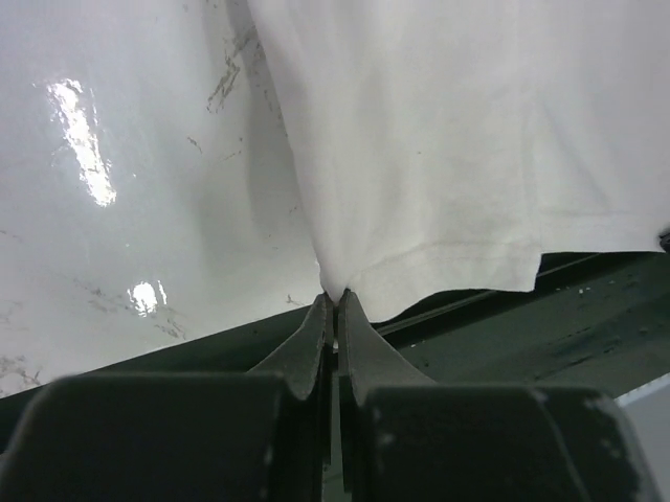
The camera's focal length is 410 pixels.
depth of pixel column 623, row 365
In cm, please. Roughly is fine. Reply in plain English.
In camera coordinates, pixel column 623, row 365 has a depth of 29 cm.
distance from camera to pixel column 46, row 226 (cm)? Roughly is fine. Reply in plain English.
Pixel column 46, row 226 lies at roughly 14 cm from the camera.
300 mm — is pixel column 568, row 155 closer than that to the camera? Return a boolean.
true
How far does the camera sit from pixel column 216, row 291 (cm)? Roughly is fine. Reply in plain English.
Pixel column 216, row 291 sits 17 cm from the camera.
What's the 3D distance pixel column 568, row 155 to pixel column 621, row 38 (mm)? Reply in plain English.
A straight line from pixel column 568, row 155 to pixel column 621, row 38 would be 57 mm long.
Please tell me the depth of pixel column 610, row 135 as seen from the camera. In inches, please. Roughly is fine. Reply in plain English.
Pixel column 610, row 135 sits 8 in from the camera.
